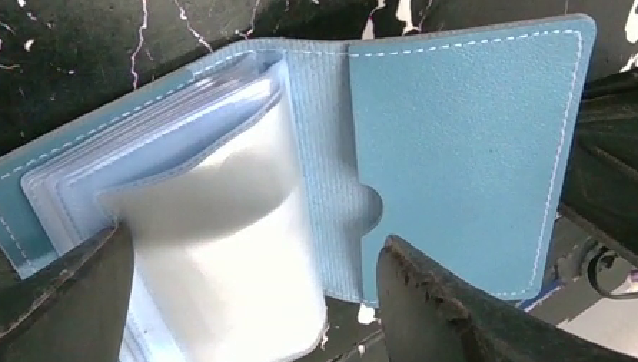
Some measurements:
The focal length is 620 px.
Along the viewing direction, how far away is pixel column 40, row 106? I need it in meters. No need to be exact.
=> 0.13 m
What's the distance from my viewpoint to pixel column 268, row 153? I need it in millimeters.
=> 152 mm
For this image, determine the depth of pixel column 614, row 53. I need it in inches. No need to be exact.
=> 11 in
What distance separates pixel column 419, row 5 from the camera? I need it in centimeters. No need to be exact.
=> 19 cm
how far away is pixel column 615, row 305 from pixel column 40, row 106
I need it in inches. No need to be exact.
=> 19 in
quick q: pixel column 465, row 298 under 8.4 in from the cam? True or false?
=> True
